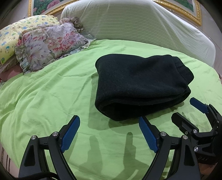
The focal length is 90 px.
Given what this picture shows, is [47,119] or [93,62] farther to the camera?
[93,62]

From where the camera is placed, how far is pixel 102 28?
42.5cm

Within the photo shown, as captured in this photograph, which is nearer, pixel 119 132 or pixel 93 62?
pixel 119 132

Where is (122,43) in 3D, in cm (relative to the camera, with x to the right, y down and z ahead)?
(7.1, -26.9, 41.0)

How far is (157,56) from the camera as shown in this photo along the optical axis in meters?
0.172

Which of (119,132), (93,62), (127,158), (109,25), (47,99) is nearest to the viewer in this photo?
(127,158)

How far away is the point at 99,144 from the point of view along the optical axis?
4.69 inches

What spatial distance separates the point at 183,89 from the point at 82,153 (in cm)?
22.8

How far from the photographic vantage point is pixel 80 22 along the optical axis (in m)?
0.400

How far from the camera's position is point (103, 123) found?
0.147 meters

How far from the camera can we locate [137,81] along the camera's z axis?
12.8cm

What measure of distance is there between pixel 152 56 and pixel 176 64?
0.213ft

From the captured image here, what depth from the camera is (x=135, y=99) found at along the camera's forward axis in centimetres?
11.2

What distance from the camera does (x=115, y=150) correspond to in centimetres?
11.3

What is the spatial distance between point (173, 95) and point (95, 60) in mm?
291

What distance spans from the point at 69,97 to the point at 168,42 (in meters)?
0.616

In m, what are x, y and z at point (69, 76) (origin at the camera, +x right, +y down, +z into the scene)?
(-0.127, -0.051, 0.249)
